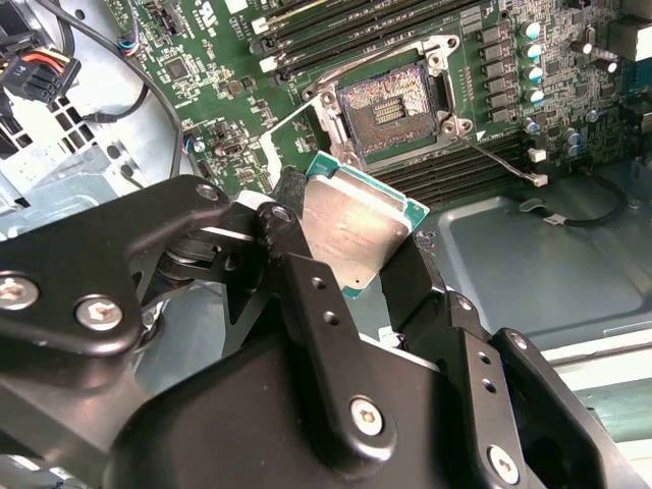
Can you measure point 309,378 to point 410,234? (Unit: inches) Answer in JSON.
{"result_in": 3.5}
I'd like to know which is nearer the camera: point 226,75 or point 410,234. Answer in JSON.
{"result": "point 410,234"}
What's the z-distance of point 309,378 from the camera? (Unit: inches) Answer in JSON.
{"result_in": 2.7}
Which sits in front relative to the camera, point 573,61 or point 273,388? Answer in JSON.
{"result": "point 273,388"}
